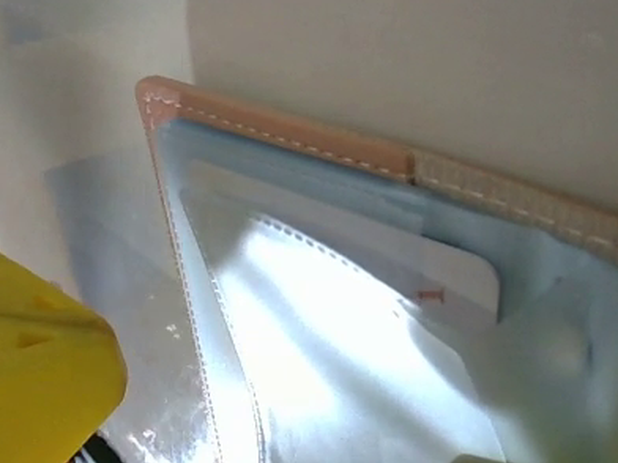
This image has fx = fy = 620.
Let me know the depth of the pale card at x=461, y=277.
Approximately 2.8 in
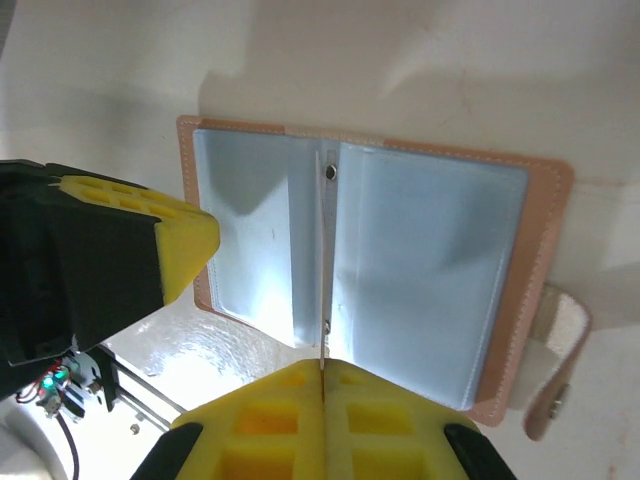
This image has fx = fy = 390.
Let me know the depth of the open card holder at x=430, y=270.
Approximately 5.5 in
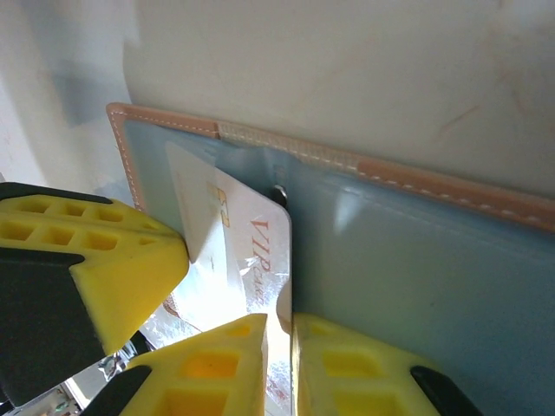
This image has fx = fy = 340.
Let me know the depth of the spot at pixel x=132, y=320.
Approximately 4.4 in
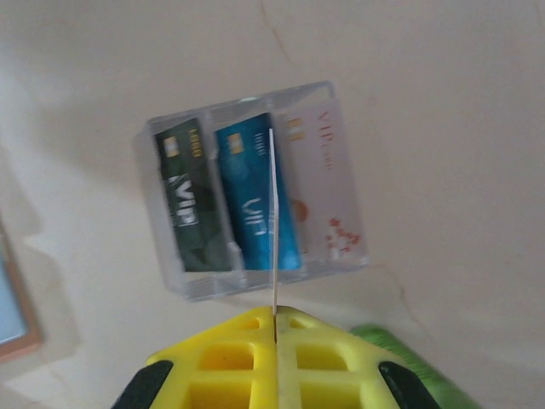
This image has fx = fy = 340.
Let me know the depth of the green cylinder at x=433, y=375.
Approximately 7.2 in
